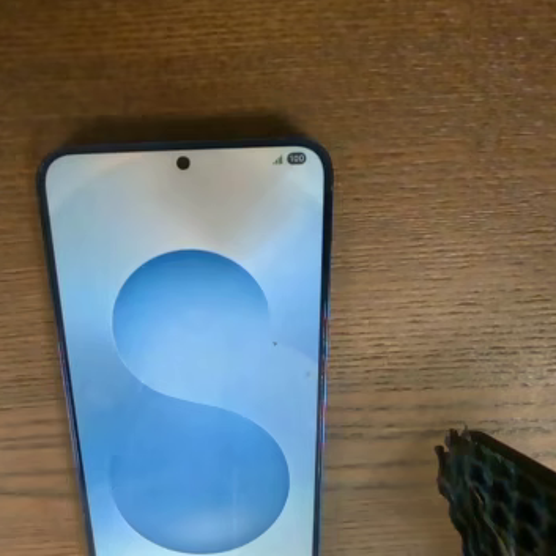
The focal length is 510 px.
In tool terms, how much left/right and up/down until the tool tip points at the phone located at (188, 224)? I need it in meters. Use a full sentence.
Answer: The horizontal and vertical correction to target the phone located at (188, 224) is 0.007 meters to the left and 0.024 meters up.
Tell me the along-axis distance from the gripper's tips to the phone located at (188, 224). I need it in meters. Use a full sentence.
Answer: The remaining forward travel before the fingers are even with the phone located at (188, 224) is 0.057 meters.
